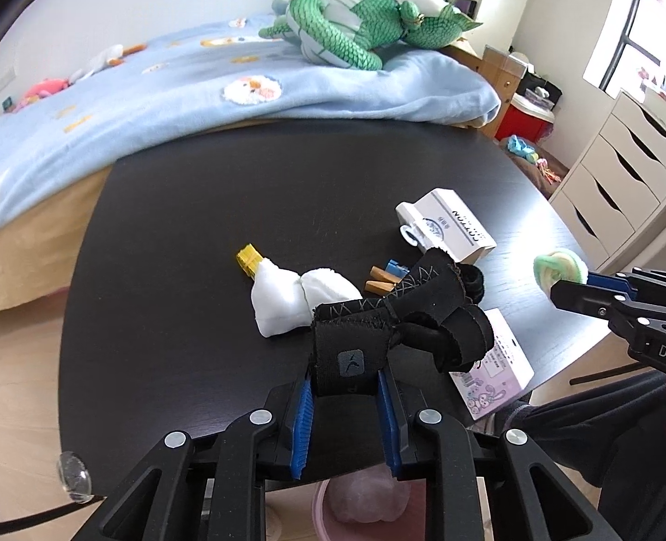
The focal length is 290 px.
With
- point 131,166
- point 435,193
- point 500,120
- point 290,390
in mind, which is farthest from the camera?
point 500,120

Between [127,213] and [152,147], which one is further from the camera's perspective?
[152,147]

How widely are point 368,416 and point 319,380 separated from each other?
7.8 cm

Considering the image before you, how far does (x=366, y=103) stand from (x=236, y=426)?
16.38 inches

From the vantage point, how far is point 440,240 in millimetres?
209

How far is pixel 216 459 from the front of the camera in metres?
0.061

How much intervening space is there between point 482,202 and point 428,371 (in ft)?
0.713

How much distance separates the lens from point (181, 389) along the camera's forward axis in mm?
153

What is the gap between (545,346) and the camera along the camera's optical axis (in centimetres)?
19.1

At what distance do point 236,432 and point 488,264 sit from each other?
246 mm

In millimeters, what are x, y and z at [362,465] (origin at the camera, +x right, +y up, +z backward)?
(16, -114, -137)

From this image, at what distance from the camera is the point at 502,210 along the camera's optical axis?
289mm

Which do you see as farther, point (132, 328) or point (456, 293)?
point (132, 328)

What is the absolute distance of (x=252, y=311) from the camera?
0.622ft

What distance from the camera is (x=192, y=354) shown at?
167 millimetres

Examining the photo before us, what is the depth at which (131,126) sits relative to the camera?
0.287 m

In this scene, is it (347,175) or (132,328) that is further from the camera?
(347,175)

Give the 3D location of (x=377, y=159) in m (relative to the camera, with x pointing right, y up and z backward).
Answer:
(0.051, 0.130, -0.312)

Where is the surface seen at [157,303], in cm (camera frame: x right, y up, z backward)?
(-13.2, -2.2, -18.5)

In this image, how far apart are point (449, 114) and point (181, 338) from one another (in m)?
0.461

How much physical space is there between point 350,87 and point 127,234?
34.0 centimetres

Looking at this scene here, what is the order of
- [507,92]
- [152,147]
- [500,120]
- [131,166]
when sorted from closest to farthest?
[131,166] < [152,147] < [507,92] < [500,120]

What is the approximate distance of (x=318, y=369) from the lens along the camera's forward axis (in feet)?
0.327
